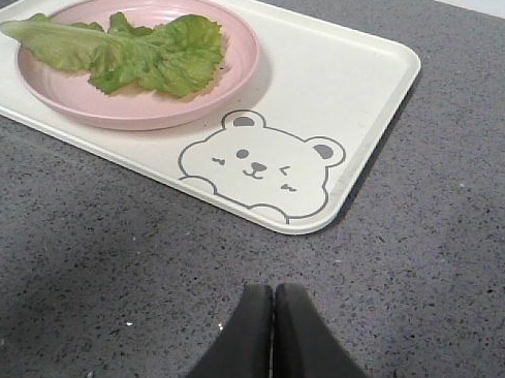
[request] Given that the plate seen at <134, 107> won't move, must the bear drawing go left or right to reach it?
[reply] left
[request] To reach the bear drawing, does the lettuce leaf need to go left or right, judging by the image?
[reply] right
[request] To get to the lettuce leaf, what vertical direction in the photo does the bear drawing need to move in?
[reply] up
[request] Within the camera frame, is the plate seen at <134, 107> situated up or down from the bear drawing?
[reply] up
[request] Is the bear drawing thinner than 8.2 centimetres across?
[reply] nope
